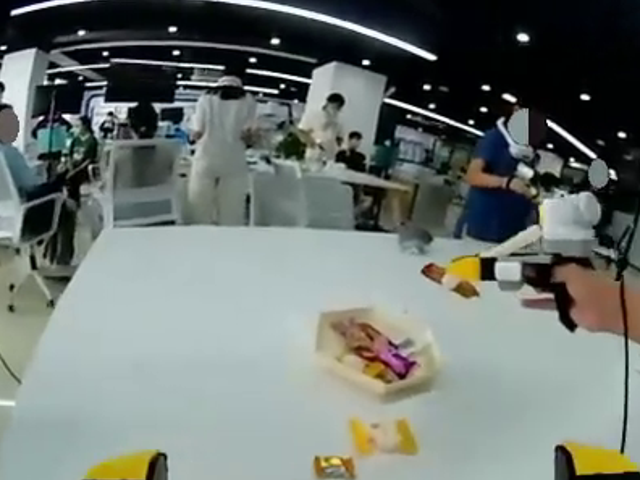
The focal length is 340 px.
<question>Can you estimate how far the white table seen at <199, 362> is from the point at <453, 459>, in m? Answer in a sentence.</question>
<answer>Measured in 3D, the distance from the point at <453, 459> to the white table seen at <199, 362> is 0.359 m.</answer>
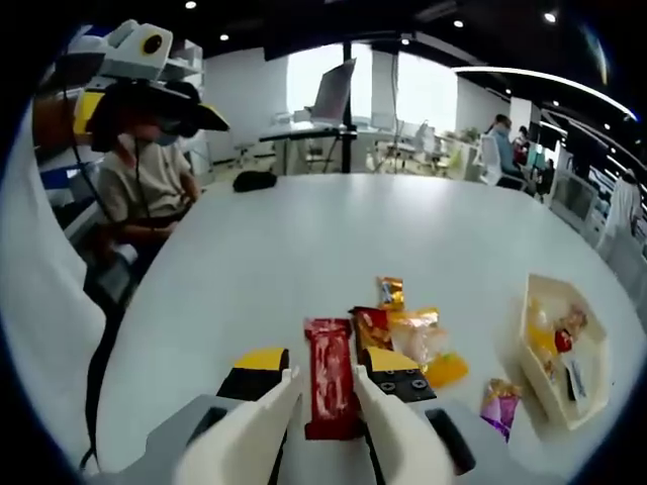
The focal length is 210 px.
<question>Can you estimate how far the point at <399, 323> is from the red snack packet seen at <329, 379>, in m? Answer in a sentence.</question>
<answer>Measured in 3D, the distance from the red snack packet seen at <329, 379> to the point at <399, 323> is 0.072 m.</answer>
